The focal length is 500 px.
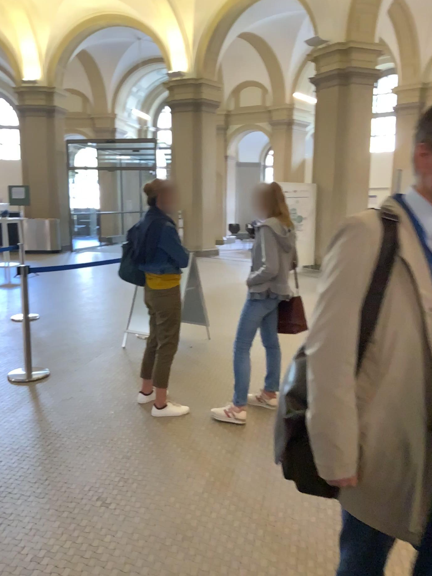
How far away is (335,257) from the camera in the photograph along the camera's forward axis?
1.26m

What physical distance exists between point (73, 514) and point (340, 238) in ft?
6.44

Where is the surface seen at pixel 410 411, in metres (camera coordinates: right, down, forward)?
(0.46, 0.29, 1.18)

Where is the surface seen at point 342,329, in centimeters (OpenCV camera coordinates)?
(30, 10, 117)

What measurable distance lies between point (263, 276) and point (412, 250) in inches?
84.8

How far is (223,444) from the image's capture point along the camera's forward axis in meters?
3.14

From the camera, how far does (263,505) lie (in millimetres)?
2508

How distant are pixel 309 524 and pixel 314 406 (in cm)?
147

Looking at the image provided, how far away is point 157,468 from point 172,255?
136cm

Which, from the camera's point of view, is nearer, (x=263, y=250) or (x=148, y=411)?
(x=263, y=250)

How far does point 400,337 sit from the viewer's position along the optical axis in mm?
1178

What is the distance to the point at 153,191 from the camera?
337 cm

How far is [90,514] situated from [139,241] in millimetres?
1716

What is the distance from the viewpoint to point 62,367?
4.51m

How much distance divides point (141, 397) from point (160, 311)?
78 cm

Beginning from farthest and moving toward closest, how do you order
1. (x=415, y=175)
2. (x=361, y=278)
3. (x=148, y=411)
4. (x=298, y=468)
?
(x=148, y=411) → (x=298, y=468) → (x=415, y=175) → (x=361, y=278)

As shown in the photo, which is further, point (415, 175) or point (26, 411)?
point (26, 411)

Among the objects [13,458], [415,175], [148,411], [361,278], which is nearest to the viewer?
[361,278]

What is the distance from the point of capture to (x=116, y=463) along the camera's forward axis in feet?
9.52

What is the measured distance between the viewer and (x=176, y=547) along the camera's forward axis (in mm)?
2196

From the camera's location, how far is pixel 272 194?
10.9ft

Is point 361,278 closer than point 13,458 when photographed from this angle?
Yes

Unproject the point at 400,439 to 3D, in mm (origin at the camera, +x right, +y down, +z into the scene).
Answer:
(439, 360, 1186)
